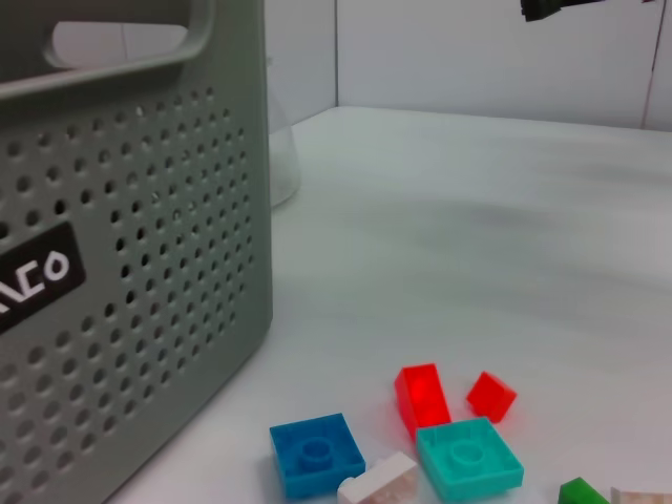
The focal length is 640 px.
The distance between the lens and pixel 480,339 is 35.1 cm.
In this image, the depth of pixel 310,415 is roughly 29.6 cm.
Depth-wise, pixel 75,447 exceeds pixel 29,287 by 3.0 cm.
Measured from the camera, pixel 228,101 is 26.4 cm away.
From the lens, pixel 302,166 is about 64.7 cm away.
